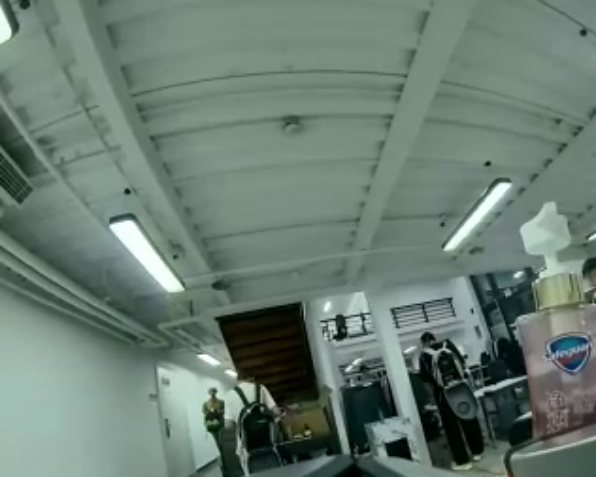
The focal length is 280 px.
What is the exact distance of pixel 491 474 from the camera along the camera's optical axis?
1.62 meters

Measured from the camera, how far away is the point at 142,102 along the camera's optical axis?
4.971 ft

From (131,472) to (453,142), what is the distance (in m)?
4.66

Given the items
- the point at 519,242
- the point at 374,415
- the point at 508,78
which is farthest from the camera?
the point at 519,242

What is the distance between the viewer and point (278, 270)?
11.402 ft

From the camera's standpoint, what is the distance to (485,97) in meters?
1.69

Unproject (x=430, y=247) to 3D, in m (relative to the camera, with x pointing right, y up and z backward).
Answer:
(1.571, -0.063, -3.179)

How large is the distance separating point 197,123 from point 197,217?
2.945 feet

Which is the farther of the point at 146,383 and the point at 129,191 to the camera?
the point at 146,383

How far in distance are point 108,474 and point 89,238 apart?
91.75 inches

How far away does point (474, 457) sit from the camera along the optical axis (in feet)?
6.54

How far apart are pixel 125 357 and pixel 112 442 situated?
112.5 centimetres

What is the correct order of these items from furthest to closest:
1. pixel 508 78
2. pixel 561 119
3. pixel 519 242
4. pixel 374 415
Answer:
pixel 519 242, pixel 374 415, pixel 561 119, pixel 508 78

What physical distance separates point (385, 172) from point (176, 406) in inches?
183.23

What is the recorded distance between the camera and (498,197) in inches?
84.46

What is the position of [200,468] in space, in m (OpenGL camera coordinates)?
(-1.970, -3.993, -4.035)

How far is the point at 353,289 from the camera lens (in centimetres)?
370.2

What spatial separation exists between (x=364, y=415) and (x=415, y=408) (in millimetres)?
645

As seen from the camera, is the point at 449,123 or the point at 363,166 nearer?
the point at 449,123

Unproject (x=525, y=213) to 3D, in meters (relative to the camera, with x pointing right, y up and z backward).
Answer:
(2.815, 0.466, -2.975)

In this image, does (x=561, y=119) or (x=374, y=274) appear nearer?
(x=561, y=119)

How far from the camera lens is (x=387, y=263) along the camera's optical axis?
146.77 inches

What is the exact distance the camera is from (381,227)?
2.99 metres
